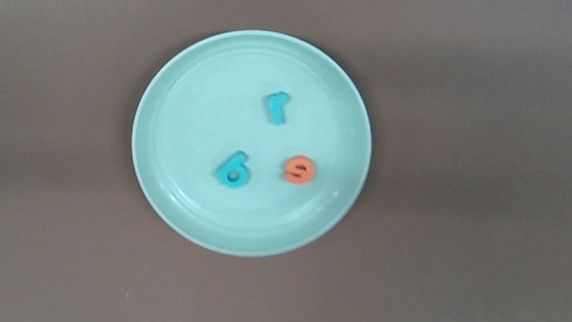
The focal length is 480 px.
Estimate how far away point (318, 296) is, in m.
0.489
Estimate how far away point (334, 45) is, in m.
0.383
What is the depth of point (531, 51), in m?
0.377
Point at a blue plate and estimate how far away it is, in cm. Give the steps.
Location: (213, 107)
Opposite edges: (133, 143), (370, 143)
Size in pixels = 370 - 133 = 237 px
Physical size ≈ 19.6 cm
Depth = focal length × physical size / size in pixels = 480 × 19.6 / 237 = 39.7 cm
